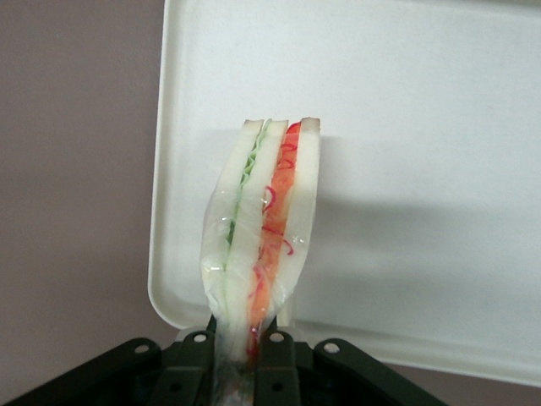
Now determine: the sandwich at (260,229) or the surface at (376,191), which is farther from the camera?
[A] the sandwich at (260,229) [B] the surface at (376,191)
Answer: [B]
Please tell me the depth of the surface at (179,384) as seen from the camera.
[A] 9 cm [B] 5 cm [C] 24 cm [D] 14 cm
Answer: [A]
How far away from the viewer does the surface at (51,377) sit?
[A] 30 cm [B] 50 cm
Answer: [A]
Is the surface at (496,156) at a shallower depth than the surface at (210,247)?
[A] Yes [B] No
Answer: [B]
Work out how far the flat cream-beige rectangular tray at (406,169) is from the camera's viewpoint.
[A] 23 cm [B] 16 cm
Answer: [A]
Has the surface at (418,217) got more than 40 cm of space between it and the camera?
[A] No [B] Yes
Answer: [A]
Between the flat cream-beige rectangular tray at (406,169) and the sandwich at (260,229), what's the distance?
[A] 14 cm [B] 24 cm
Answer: [A]
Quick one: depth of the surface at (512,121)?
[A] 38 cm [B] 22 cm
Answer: [B]
